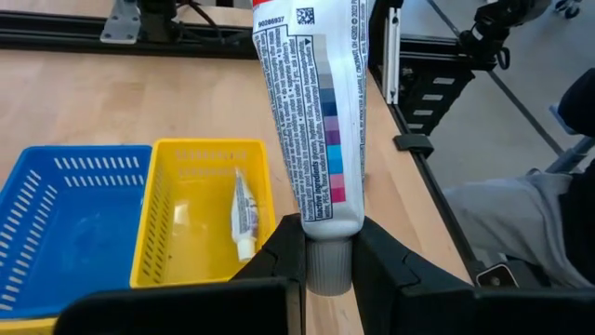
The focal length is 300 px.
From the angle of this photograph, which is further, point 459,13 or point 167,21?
point 459,13

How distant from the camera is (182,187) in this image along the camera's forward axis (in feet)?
1.106

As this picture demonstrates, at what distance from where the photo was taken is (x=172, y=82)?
1.462ft

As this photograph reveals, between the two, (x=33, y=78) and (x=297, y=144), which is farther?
(x=33, y=78)

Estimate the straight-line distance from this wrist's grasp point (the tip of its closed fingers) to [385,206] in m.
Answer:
0.278

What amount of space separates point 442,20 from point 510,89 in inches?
36.33

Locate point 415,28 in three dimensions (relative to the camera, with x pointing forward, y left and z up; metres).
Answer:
(2.414, -0.929, 1.145)

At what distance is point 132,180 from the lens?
326mm

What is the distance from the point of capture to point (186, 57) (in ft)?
1.592

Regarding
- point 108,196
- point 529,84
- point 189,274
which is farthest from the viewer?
point 529,84

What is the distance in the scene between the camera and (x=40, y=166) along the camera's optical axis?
0.931 ft

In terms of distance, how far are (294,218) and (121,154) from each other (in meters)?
0.273

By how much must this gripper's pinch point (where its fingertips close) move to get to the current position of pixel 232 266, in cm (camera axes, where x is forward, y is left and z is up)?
(18.7, 7.6, -7.6)

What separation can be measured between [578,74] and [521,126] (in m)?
1.069

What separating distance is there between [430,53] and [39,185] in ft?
2.061

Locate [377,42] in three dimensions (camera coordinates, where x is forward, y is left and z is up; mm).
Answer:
(516, -134, 220)

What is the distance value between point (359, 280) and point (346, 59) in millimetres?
59

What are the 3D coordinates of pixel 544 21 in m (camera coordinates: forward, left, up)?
(2.859, -2.343, 1.423)

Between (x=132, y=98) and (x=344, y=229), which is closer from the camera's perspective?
(x=344, y=229)

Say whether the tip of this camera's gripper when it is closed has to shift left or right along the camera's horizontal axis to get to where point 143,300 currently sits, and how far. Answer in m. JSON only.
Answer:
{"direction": "left", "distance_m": 0.029}

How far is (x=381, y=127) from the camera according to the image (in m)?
0.455

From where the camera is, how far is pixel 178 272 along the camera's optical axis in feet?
0.938

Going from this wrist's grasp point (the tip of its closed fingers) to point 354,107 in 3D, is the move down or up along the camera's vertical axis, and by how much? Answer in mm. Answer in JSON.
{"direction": "up", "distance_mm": 36}

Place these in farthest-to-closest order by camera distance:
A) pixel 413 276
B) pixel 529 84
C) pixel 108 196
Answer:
pixel 529 84 → pixel 108 196 → pixel 413 276

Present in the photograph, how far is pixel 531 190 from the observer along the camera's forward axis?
68.6 centimetres

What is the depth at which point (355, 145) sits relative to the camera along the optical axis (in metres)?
0.082
